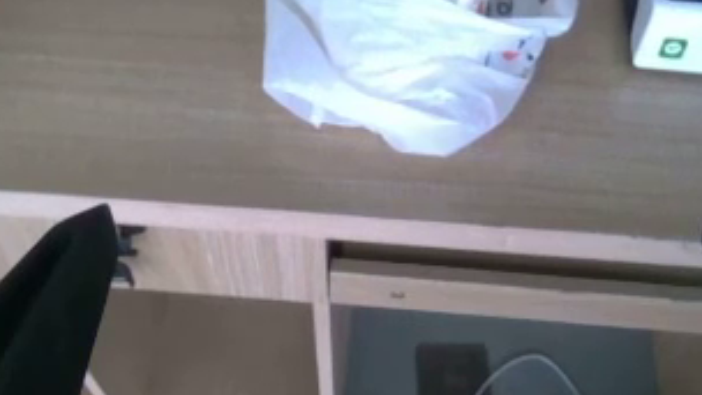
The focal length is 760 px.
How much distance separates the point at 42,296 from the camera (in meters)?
0.101

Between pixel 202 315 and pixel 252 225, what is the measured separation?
638 millimetres

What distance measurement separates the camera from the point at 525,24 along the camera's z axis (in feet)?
1.675

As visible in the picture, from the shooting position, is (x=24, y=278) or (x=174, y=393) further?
(x=174, y=393)

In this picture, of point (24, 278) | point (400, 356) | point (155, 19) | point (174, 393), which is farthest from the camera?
point (400, 356)

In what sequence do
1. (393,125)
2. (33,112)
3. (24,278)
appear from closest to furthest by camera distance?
(24,278), (393,125), (33,112)

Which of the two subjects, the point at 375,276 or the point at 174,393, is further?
the point at 174,393

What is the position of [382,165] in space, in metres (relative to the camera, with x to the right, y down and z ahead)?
(0.021, -0.021, 0.540)

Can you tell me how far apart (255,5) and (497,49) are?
0.741 feet

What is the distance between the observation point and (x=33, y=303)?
10.1 centimetres

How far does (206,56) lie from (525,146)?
0.824ft

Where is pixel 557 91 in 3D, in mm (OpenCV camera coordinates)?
(155, -78, 590)

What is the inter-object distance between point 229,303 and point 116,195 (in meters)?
0.636

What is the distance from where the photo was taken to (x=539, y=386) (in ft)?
3.893

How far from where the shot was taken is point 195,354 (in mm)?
1084

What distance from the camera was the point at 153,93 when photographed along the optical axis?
0.579 metres

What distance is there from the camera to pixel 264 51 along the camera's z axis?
1.807ft

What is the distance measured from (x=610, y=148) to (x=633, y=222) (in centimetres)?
6.6

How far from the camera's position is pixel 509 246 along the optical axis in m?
0.519

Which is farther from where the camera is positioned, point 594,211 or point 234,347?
point 234,347

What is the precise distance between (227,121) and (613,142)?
0.277 m

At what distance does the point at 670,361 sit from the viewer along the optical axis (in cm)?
115.8

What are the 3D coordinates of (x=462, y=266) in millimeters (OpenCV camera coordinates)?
(88, 56, 612)
